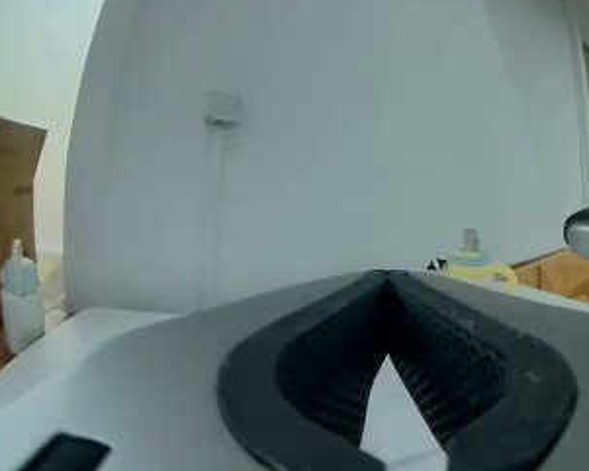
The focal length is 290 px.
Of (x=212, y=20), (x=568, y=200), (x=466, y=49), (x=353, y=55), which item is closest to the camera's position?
(x=212, y=20)

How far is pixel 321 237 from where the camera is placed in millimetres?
861

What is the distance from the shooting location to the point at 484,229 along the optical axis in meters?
1.020

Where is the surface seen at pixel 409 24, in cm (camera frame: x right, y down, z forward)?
(37.2, -71.3, 77.4)

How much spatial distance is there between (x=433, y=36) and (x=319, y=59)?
1.559 ft

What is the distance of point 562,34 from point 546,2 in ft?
0.757

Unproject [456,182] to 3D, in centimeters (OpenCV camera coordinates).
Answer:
(57.6, -16.4, 94.5)

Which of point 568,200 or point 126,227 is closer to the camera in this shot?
point 126,227

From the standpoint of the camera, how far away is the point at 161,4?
620 millimetres

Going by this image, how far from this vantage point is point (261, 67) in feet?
2.357

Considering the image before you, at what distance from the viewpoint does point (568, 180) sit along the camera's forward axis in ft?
3.797

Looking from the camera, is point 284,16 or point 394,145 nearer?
point 284,16

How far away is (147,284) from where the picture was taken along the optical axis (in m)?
0.782

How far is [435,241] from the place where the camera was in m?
0.965

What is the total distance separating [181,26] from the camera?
0.647 metres

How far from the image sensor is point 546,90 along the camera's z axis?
1.007 meters

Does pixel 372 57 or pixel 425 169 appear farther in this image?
pixel 425 169

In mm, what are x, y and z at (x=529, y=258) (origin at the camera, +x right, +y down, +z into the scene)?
(1051, 185, 1134)

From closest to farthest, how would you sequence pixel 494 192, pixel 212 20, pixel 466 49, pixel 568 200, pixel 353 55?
pixel 212 20, pixel 353 55, pixel 466 49, pixel 494 192, pixel 568 200

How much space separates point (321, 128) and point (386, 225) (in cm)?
36.4

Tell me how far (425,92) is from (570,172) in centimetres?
112.6

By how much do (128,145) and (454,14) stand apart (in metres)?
1.208

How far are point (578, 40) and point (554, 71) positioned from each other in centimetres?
46.2
